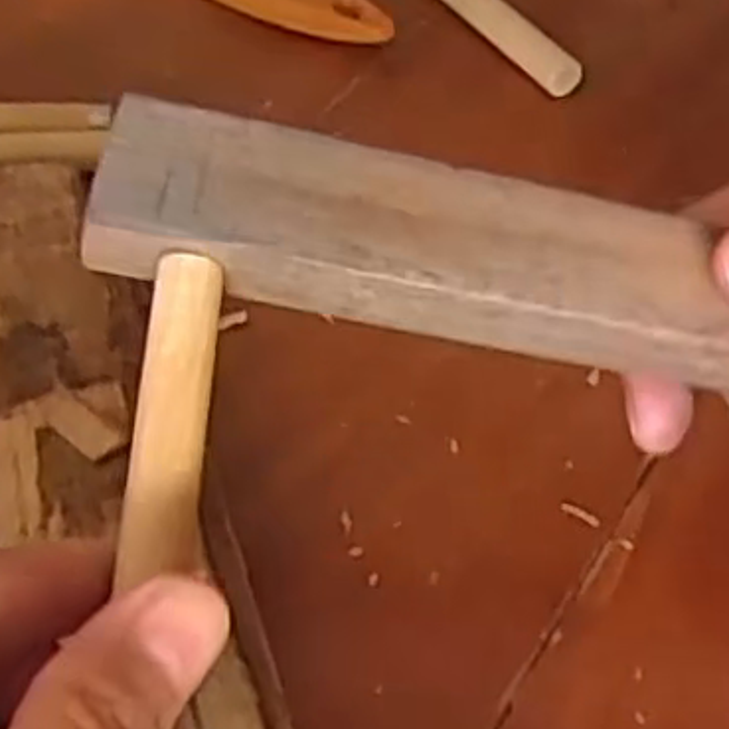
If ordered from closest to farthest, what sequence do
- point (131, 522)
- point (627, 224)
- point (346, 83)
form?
point (131, 522)
point (627, 224)
point (346, 83)

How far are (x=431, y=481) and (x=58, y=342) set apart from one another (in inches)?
3.52

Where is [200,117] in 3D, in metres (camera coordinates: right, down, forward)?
(-0.029, -0.044, 0.214)

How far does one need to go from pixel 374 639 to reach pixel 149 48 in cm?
21.9

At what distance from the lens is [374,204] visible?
0.696ft

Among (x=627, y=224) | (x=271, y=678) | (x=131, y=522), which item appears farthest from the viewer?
(x=271, y=678)

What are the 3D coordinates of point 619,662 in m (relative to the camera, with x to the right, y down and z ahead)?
(0.052, 0.060, 0.252)

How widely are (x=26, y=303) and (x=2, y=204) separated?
0.104 feet

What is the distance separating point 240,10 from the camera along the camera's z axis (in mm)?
390

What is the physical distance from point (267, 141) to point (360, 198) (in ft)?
0.065

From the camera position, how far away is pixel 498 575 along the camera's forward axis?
265 millimetres

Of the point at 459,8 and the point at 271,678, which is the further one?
the point at 459,8

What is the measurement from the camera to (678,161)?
0.364 m

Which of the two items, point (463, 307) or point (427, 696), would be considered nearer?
point (463, 307)

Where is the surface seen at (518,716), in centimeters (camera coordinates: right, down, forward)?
(3.0, 6.9, 24.3)

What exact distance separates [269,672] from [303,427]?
0.203ft

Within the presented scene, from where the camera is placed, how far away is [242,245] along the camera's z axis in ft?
0.682

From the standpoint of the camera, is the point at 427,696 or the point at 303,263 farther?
the point at 427,696

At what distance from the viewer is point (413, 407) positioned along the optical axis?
0.289 m

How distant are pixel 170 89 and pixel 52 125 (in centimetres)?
4.7

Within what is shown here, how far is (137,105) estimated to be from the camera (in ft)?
0.700

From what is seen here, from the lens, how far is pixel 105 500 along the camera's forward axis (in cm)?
22.7

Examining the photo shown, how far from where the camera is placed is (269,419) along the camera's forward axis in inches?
11.35
